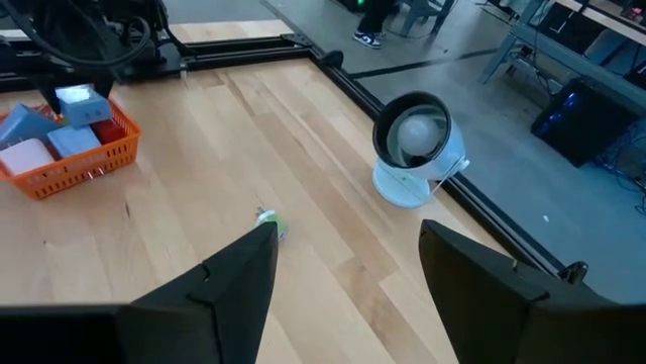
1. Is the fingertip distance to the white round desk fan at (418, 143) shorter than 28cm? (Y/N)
N
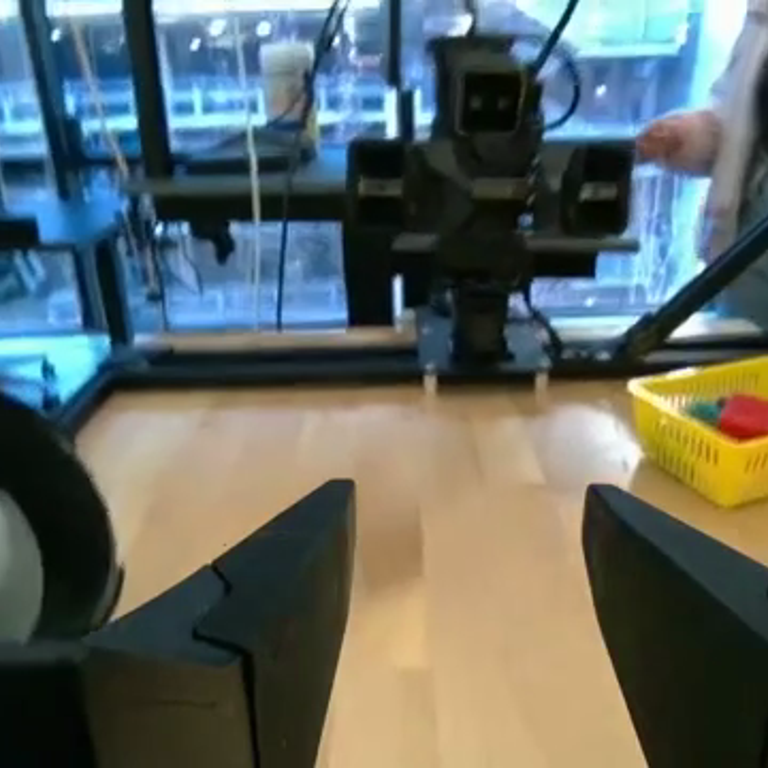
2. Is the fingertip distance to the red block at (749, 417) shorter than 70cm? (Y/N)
Y
